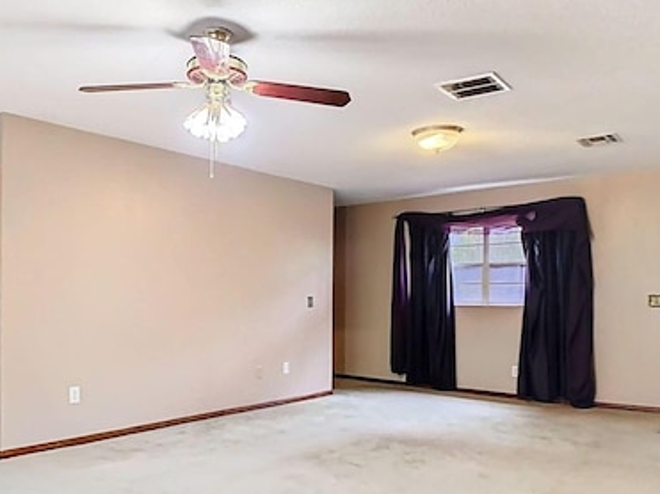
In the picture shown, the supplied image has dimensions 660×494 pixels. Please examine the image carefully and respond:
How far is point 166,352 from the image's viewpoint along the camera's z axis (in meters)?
5.09

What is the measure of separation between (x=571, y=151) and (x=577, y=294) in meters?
1.66

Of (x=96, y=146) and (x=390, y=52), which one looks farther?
(x=96, y=146)

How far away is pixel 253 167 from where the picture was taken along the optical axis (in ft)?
19.7

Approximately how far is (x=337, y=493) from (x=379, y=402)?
3052mm

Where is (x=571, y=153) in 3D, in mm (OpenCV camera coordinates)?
(2011, -761, 5484)

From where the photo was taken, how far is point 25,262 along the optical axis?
165 inches

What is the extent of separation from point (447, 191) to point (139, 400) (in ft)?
13.9

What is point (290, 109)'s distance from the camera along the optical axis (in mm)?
4166

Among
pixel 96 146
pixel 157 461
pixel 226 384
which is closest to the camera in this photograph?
pixel 157 461

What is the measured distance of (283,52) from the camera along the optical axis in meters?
3.18

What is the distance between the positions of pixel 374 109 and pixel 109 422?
300 cm

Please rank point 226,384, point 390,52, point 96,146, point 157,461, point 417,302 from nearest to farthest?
1. point 390,52
2. point 157,461
3. point 96,146
4. point 226,384
5. point 417,302

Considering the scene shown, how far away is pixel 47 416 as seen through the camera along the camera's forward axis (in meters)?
4.20

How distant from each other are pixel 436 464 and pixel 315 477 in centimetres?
83

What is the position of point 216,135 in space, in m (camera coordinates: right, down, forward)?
(-0.61, -0.58, 3.32)

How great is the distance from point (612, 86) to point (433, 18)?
149cm

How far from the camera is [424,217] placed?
24.6 feet

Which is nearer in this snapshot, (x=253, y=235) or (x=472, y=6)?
(x=472, y=6)

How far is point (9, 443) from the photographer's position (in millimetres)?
3967

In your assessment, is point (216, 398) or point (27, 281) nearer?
point (27, 281)

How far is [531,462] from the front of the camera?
4059mm

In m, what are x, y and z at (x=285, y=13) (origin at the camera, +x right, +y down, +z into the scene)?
(-0.20, -0.99, 2.77)
